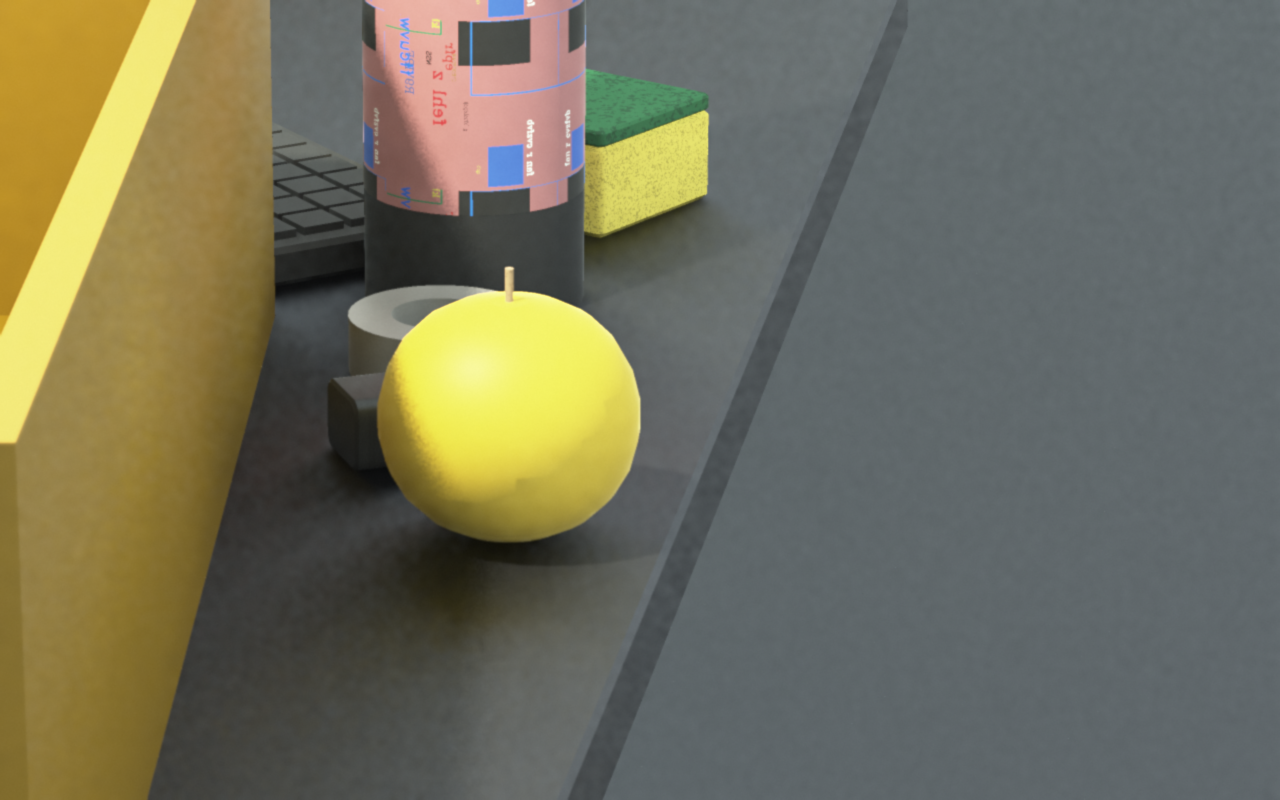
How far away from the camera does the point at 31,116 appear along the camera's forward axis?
1.479 metres

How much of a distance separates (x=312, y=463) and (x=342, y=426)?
1.5 cm

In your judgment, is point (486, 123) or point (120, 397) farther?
point (486, 123)

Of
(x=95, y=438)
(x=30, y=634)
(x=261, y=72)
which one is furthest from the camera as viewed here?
(x=261, y=72)

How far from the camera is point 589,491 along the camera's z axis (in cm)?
129.1

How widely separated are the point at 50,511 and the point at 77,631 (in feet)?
0.182

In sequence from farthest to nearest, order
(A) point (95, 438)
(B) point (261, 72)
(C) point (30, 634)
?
(B) point (261, 72)
(A) point (95, 438)
(C) point (30, 634)

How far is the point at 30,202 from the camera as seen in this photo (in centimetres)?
148.9

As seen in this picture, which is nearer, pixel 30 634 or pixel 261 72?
pixel 30 634

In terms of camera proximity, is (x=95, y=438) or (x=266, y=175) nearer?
(x=95, y=438)

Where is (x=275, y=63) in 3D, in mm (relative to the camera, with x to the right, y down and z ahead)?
(-151, -139, 1830)

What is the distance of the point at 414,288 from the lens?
148.3 centimetres

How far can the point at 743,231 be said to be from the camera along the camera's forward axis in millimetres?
1614

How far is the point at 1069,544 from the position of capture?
12.194 feet

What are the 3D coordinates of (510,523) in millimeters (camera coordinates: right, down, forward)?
(-38, 36, 1289)

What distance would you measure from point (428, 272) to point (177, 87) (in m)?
0.316

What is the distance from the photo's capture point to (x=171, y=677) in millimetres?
1194

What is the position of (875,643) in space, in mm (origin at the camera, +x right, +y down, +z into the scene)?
(186, 193, 3506)

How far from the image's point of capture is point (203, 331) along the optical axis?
1.270 metres

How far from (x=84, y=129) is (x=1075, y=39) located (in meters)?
3.905

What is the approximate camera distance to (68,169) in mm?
1485

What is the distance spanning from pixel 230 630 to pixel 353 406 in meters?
0.134

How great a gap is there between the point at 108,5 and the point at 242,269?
0.129 meters
